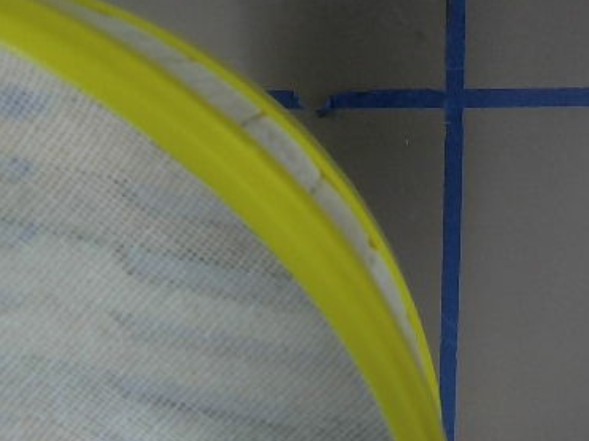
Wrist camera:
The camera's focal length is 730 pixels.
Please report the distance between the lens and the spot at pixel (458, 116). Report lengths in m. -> Around 0.393 m.
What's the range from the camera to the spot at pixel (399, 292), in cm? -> 14.9 cm from the camera.
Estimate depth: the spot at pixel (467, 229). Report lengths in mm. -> About 407 mm.
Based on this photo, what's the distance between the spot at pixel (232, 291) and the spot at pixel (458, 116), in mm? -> They're about 268 mm apart.
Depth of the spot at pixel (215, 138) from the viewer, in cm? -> Around 11.4 cm.
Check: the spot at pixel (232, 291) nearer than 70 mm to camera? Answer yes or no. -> no
